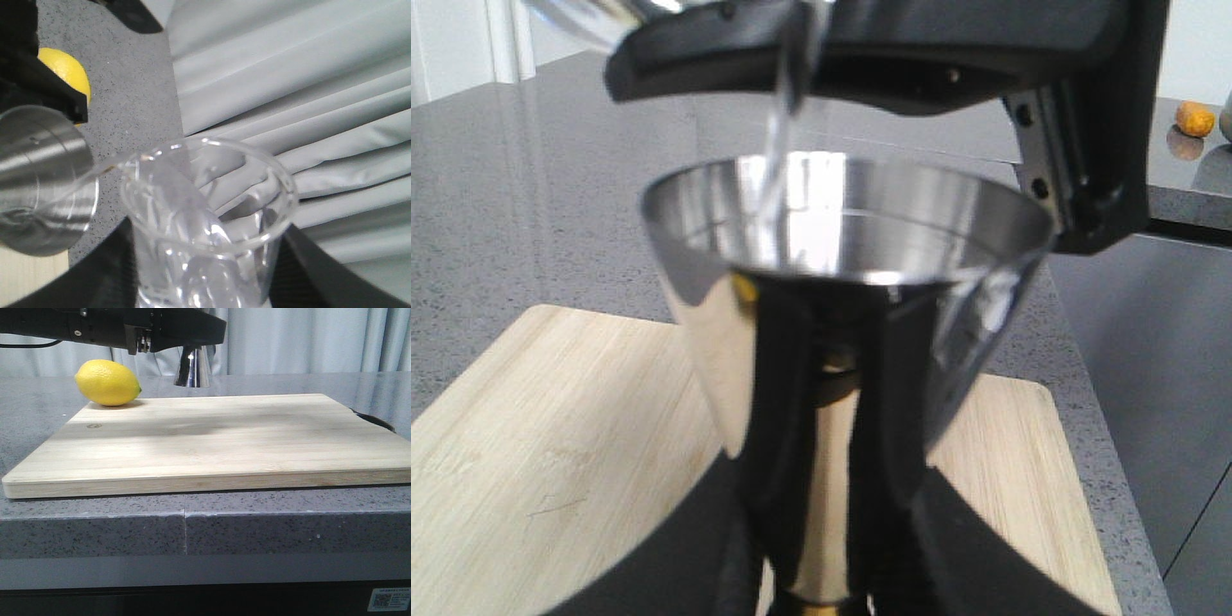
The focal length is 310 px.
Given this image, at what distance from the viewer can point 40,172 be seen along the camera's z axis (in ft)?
0.380

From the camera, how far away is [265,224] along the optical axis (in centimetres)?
9.9

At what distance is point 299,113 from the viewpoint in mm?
566

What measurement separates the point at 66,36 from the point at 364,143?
467 millimetres

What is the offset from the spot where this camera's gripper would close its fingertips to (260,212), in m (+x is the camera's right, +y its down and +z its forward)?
(0.018, -0.009, -0.008)

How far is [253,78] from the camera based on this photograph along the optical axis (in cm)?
63.0

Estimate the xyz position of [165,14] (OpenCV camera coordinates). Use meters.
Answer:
(-0.018, -0.058, 0.138)

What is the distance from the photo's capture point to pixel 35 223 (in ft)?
0.364

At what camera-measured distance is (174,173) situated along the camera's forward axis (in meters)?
0.174

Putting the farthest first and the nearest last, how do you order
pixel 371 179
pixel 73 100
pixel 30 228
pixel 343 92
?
pixel 343 92 → pixel 371 179 → pixel 73 100 → pixel 30 228

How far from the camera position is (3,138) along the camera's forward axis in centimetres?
10.2

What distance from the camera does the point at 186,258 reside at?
0.354 feet

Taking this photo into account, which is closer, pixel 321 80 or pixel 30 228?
pixel 30 228

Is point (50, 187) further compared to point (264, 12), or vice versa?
point (264, 12)

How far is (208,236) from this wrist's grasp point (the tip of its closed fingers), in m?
0.026

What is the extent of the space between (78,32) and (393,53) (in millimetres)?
513

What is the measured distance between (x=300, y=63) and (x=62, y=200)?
555mm

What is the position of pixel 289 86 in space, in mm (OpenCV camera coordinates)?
(156, -116, 604)

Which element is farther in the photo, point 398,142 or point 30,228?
point 398,142

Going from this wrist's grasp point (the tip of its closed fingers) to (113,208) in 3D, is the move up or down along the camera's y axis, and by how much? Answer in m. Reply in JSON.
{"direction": "down", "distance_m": 0.047}

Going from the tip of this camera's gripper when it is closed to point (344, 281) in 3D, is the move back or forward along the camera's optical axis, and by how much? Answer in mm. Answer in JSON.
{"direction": "back", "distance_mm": 46}

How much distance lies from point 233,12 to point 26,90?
0.618m

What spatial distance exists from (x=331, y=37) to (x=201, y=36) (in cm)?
28.5

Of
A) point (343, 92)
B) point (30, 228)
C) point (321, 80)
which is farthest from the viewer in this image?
point (321, 80)

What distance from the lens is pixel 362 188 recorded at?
0.499m

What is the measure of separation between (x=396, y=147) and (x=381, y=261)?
180 millimetres

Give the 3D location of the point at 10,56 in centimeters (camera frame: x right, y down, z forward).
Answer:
(-8.3, -3.8, 13.3)
